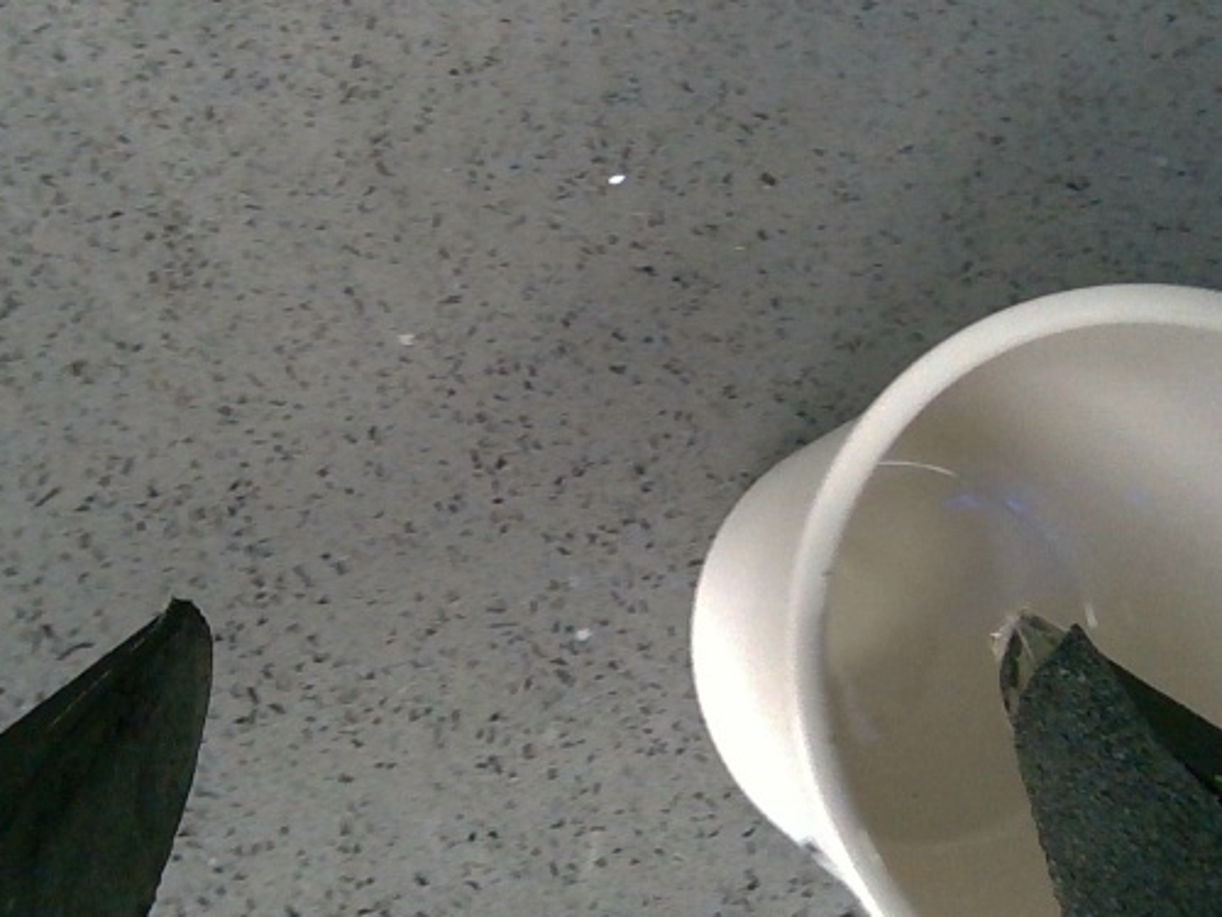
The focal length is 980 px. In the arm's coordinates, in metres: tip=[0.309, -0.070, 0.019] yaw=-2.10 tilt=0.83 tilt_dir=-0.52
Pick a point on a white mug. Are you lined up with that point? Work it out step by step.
White mug: at (1083, 458)
Spot straight below the gripper: (546, 688)
Error right in the image ≈ 0.091 m
Error up in the image ≈ 0.038 m
Image right, in the arm's axes = (cos(yaw), sin(yaw)) = (cos(-2.10), sin(-2.10)) = (-0.505, -0.863)
Image up, in the arm's axes = (-sin(yaw), cos(yaw)) = (0.863, -0.505)
Move = error right × image right + error up × image up = 0.091 × (-0.505, -0.863) + 0.038 × (0.863, -0.505) = (-0.013, -0.098) m
Goal = tip + move = (0.309, -0.070) + (-0.013, -0.098) = (0.296, -0.168) m
Distance to move = √((-0.013)² + (-0.098)²) = 0.099 m
Lined up (within 0.02 m)? 0.099 ≥ 0.02, so no
